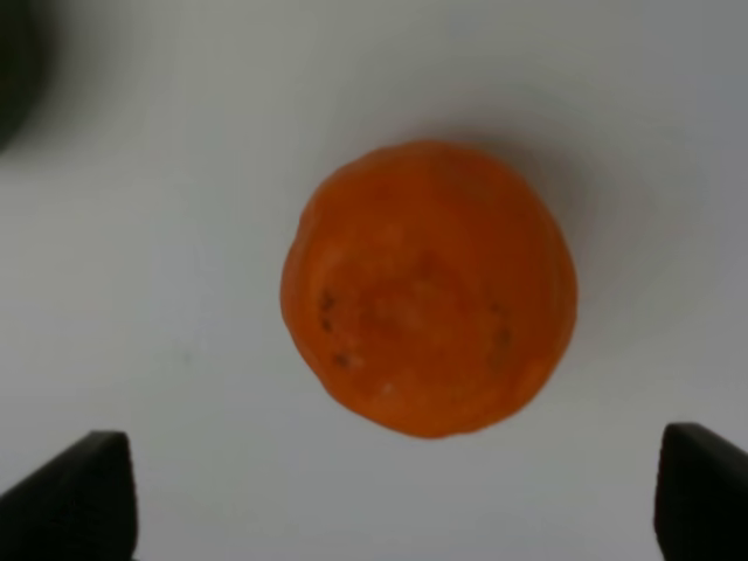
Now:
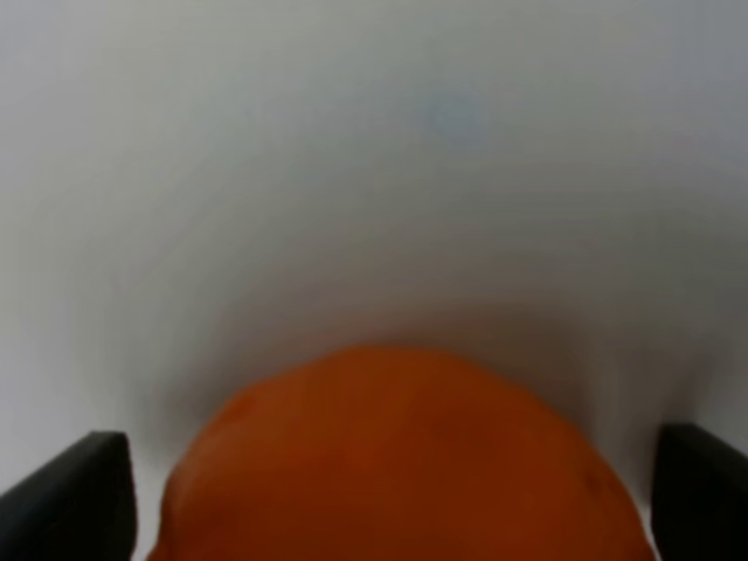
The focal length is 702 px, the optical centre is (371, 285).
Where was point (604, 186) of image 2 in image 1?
[530, 60]
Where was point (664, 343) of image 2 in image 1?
[573, 161]
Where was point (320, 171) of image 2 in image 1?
[370, 56]
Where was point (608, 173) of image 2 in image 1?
[532, 52]
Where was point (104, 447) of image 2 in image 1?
on the gripper
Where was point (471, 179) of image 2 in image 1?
[455, 58]
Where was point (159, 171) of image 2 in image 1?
[279, 59]
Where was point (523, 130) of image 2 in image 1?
[483, 28]
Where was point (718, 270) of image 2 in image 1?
[599, 111]
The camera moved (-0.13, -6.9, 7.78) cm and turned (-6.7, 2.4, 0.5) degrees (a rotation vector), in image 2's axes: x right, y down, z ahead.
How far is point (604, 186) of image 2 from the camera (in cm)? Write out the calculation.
Same point in image 1: (530, 60)
Lens distortion: small
Without the rotation = (530, 60) rotated by (6.7, -2.4, -0.5) degrees = (504, -33)
Shift in y = -33 − 186 = -219 px
Pixels from centre = -33 − 285 = -318 px
Depth = (focal length × move down − pixels from centre × move ahead) / shift = (702 × (-6.9) − (-318) × 7.78) / (-219) = (-4843.8 − (-2474.04)) / (-219) = -2369.76 / (-219) = 10.8 cm
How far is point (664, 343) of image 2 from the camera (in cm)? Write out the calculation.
Same point in image 1: (573, 161)
Lens distortion: small
Without the rotation = (573, 161) rotated by (6.7, -2.4, -0.5) degrees = (545, 74)
Shift in y = 74 − 343 = -269 px
Pixels from centre = 74 − 285 = -211 px
Depth = (focal length × move down − pixels from centre × move ahead) / shift = (702 × (-6.9) − (-211) × 7.78) / (-269) = (-4843.8 − (-1641.58)) / (-269) = -3202.22 / (-269) = 11.9 cm
